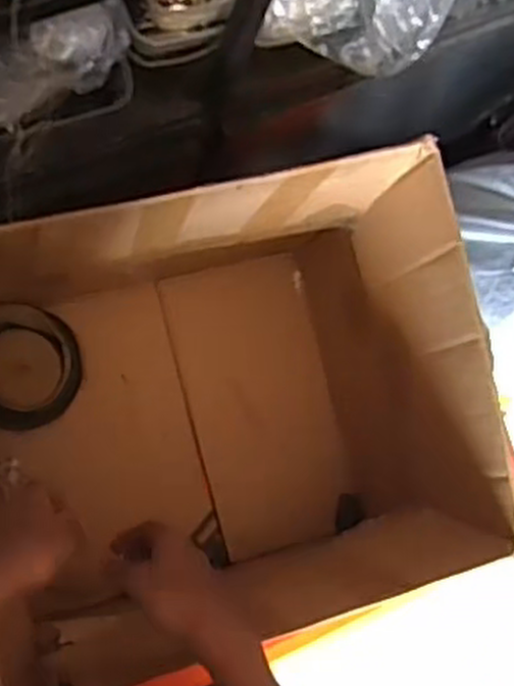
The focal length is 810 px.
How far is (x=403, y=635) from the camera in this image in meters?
1.67

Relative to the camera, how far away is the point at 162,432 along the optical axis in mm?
946

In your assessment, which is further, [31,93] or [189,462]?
[189,462]

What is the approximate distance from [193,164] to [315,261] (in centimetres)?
21.8

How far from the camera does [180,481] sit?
36.99 inches

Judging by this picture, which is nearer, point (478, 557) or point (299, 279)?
point (478, 557)

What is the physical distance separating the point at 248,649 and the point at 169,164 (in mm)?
486

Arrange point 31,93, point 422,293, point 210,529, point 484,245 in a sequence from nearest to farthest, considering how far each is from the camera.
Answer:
point 31,93
point 422,293
point 210,529
point 484,245

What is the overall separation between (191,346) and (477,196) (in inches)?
22.66

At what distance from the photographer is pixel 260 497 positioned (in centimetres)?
94.2

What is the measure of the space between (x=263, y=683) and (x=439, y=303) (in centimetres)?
37.2

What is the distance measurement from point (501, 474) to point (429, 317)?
0.502 feet

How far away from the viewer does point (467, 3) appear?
2.757 feet

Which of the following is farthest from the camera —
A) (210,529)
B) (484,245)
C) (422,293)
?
(484,245)

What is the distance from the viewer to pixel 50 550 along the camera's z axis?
0.50 meters

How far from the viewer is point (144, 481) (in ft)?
3.09

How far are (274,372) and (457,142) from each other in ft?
1.93

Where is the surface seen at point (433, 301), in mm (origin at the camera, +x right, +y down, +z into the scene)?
(152, -31, 730)

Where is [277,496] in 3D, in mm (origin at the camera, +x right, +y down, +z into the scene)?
(24, 184, 946)

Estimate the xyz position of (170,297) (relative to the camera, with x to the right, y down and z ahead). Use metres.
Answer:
(-0.102, -0.049, 0.957)

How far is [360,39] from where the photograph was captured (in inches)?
28.45

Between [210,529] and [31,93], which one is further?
[210,529]

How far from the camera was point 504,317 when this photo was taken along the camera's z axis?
123.9 cm
